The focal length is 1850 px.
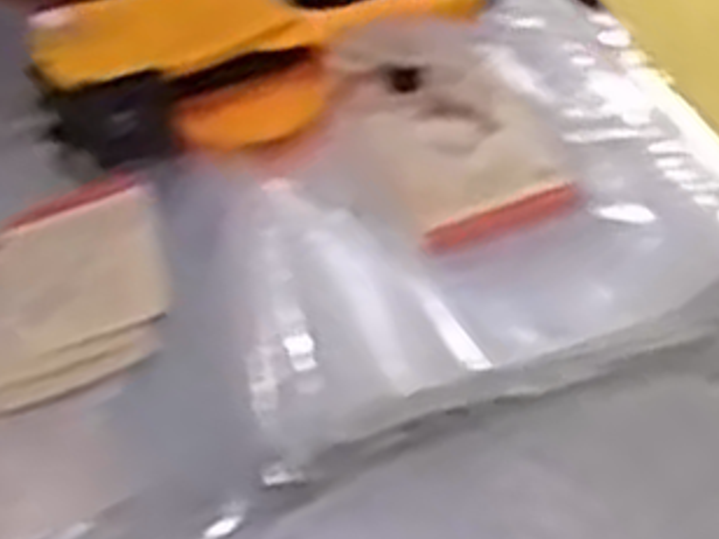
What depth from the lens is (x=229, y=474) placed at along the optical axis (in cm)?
89.0

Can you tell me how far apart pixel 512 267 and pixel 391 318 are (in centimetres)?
8.7

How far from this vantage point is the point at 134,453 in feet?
3.020

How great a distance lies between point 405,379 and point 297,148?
0.229m

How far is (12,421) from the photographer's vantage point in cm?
95.8

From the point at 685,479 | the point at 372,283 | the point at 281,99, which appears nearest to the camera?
the point at 685,479

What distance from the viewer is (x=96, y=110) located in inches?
43.15

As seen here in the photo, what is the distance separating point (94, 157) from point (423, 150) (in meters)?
0.204

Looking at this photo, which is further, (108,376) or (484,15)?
(484,15)

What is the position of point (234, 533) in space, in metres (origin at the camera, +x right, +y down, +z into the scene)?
(-0.058, 0.122, 0.870)

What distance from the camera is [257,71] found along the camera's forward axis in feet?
3.668

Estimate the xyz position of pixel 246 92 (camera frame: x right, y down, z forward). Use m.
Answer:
(-0.068, -0.106, 1.111)

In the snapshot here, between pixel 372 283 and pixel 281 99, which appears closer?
pixel 372 283

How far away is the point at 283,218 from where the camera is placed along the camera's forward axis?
105.3 cm

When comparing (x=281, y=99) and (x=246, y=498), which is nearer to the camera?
(x=246, y=498)

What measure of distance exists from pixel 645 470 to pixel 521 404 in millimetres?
70

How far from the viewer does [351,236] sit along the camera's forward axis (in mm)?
1012

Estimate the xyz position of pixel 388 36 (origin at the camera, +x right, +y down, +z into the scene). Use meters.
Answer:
(0.018, -0.141, 1.118)

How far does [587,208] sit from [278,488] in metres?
0.253

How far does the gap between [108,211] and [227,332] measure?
0.571 ft

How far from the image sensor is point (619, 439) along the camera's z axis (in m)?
0.885

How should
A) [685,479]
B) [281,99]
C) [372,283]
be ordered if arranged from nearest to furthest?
[685,479], [372,283], [281,99]

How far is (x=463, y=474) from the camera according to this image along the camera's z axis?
2.878 ft
